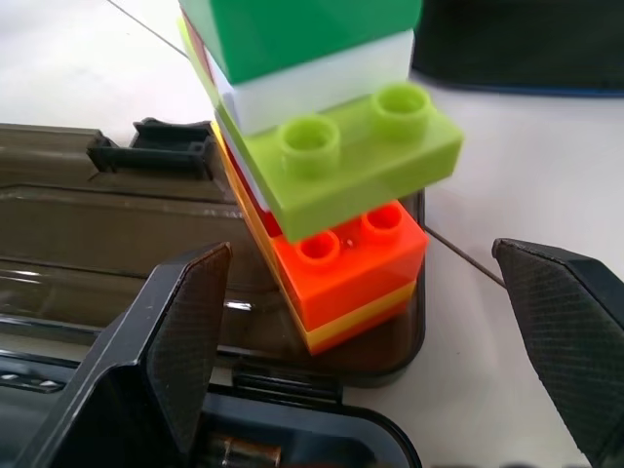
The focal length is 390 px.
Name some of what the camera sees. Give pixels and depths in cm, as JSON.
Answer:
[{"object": "bottom orange brick", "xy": [355, 258], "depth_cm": 8.5}]

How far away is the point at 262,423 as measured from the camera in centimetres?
9.3

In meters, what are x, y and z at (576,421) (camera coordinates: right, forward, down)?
(0.049, 0.068, 0.034)

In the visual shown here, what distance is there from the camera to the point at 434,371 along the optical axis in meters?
0.102

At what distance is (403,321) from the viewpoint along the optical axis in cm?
11.0

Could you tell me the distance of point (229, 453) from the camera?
0.304ft

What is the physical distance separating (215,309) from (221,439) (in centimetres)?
3.3

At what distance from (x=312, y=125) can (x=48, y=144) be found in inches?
5.63

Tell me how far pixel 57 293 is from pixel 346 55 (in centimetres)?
11.3

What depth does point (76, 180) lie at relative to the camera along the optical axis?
0.153 m

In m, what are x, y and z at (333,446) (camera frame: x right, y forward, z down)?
(0.006, 0.089, 0.050)

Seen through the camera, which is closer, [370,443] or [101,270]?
[370,443]

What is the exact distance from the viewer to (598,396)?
6.3cm

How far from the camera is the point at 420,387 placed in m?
0.101

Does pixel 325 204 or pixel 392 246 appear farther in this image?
pixel 392 246

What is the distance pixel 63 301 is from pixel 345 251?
9.1 centimetres

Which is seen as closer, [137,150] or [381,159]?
[381,159]

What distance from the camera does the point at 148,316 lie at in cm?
6.3
